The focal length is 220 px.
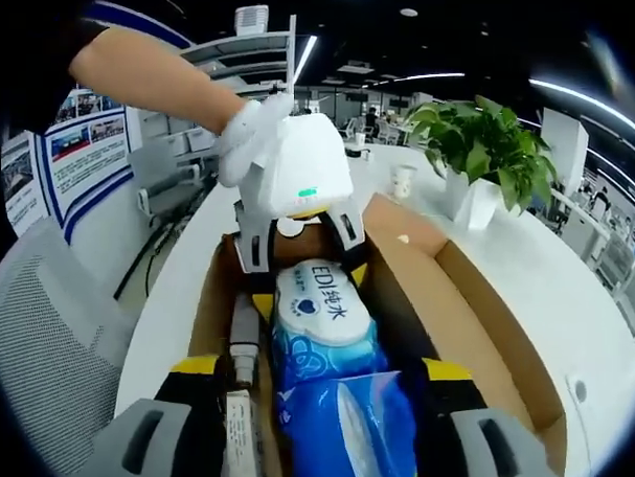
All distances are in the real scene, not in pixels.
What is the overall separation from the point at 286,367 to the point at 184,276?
24.0cm

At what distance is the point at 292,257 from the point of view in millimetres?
249

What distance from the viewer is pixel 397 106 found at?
536.1 cm

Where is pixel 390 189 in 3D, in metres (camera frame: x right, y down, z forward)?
(0.212, -0.145, 0.612)

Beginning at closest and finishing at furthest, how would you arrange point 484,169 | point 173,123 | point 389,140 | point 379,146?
point 484,169, point 379,146, point 173,123, point 389,140

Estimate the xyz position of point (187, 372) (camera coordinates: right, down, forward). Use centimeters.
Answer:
(-5.8, 5.7, 7.1)

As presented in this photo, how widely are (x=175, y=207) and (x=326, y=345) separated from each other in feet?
6.14

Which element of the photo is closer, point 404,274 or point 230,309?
point 404,274

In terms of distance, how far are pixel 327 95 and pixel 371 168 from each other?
583.6 centimetres

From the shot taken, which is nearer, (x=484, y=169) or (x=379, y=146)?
(x=484, y=169)

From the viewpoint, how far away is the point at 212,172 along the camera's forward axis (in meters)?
2.25

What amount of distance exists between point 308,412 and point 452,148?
1.647 ft

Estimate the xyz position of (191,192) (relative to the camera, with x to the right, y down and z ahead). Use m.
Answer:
(-1.090, -0.417, 1.681)

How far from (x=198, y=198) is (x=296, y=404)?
2.12 meters

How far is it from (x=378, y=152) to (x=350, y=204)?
111.8cm

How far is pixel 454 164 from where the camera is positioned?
0.38 m

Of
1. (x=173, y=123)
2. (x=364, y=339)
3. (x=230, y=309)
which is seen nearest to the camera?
(x=364, y=339)

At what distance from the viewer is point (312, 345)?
0.15 metres

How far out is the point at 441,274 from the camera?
0.863 feet

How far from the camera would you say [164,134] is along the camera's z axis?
187.2 cm

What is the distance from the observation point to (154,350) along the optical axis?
18.2 centimetres

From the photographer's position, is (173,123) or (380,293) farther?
(173,123)

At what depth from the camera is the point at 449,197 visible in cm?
46.1
